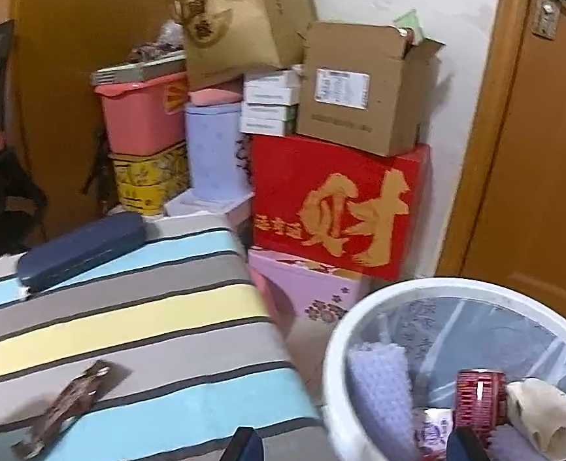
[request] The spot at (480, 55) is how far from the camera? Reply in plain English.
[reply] Relative to the camera, the spot at (480, 55) sits at a depth of 77.5 centimeters.
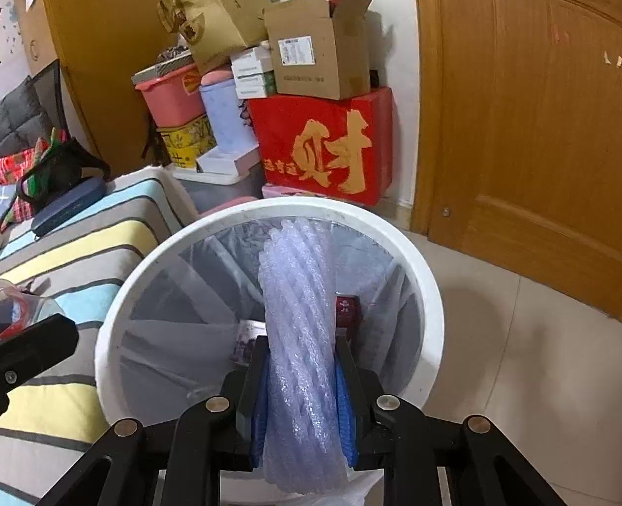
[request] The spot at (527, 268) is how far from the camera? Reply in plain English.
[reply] Relative to the camera, the spot at (527, 268) sits at a depth of 76.2 centimeters.
